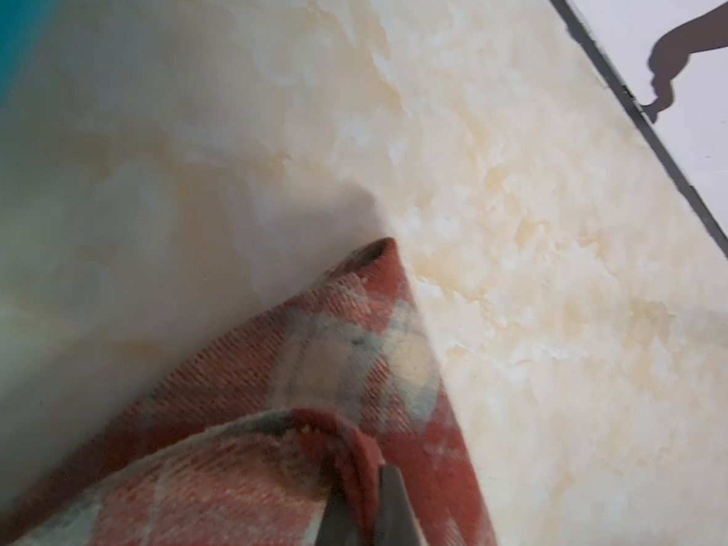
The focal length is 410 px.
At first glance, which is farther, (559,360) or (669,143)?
(669,143)

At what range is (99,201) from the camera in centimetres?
12.1

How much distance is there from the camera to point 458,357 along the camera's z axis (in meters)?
0.21

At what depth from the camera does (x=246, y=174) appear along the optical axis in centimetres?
14.5

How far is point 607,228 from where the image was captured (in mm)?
283

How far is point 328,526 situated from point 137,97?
0.12 m

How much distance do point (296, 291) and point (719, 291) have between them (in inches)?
17.55

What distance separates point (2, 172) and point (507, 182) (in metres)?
0.21

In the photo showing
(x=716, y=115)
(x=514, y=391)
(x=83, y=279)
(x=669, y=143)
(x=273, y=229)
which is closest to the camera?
(x=83, y=279)

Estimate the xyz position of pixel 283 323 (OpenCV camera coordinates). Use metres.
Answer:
(-0.030, 0.017, 0.152)

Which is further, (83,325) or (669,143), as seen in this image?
(669,143)

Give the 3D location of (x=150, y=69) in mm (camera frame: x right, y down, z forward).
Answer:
(-67, -59, 126)

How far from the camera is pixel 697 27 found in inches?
10.66

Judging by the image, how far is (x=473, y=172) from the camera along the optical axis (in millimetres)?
207

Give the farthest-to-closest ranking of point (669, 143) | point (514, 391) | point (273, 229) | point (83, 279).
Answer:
point (669, 143) > point (514, 391) > point (273, 229) > point (83, 279)

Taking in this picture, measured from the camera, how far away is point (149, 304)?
131 millimetres

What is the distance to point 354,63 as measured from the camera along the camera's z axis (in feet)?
0.54

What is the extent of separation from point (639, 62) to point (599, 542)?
33.1 cm

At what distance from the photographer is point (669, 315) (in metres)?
0.35

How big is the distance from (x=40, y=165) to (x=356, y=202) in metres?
0.10

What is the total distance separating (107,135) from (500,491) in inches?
9.74

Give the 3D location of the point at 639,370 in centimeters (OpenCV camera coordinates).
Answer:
(21.3, 7.0, 32.2)

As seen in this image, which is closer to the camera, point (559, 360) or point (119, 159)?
point (119, 159)
